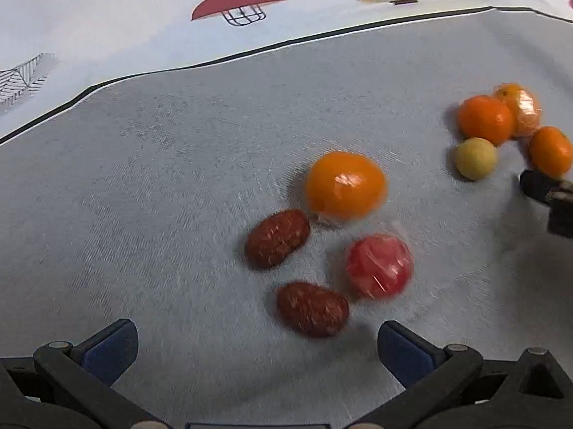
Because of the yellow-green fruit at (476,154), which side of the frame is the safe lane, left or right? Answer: left
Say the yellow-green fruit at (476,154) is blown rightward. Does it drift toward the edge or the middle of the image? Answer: the edge
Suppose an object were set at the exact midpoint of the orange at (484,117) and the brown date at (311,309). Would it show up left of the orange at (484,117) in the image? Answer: yes
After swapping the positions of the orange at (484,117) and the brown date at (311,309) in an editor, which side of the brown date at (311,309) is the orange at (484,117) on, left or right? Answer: left
